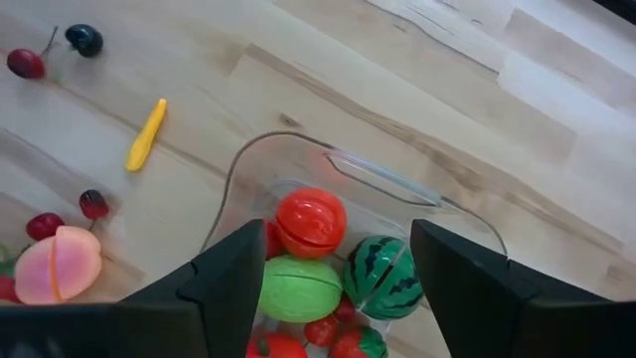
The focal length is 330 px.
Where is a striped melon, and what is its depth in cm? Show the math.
Location: (383, 287)
Endpoints: (367, 238), (392, 319)
Size in pixels = sqrt((392 - 367)^2 + (319 - 238)^2) = 85 px
True size ≈ 5.8 cm
Depth = focal length * true size / size in pixels = 330 * 5.8 / 85 = 22.5 cm
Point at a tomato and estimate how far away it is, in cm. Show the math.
Location: (310, 213)
Endpoints: (275, 222), (346, 222)
Size in pixels = 346 - 275 = 71 px
True size ≈ 5.3 cm
Depth = focal length * true size / size in pixels = 330 * 5.3 / 71 = 24.6 cm
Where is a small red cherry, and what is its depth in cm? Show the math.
Location: (93, 205)
Endpoints: (86, 191), (99, 217)
Size in pixels = sqrt((99 - 86)^2 + (217 - 191)^2) = 29 px
True size ≈ 2.3 cm
Depth = focal length * true size / size in pixels = 330 * 2.3 / 29 = 26.2 cm
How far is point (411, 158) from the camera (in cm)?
29.8
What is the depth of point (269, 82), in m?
0.296
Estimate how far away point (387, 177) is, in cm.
29.4
